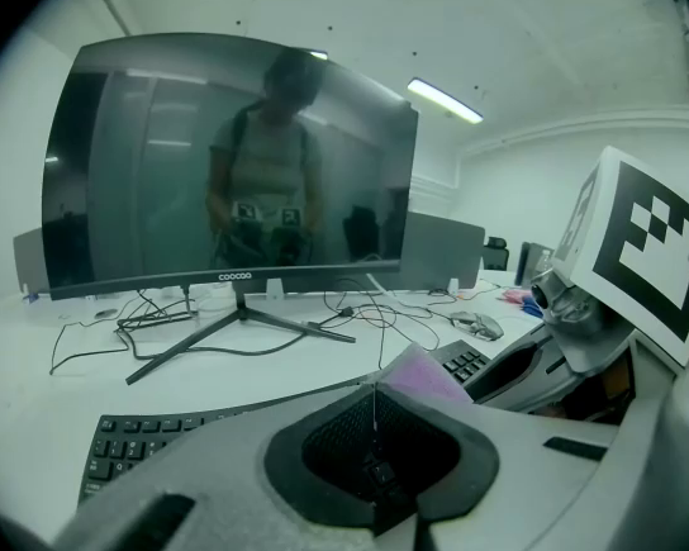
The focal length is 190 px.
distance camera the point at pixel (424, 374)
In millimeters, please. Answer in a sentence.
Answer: The camera sees the point at pixel (424, 374) at a depth of 110 mm.
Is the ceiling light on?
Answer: yes
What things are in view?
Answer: monitor, keyboard, cables, mouse, desk, ceiling light, black-and-white marker
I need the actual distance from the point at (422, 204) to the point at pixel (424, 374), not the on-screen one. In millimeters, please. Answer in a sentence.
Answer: The estimated distance from the point at pixel (424, 374) to the point at (422, 204) is 3993 mm.
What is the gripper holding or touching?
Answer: seemingly a thin purple item, perhaps cloth
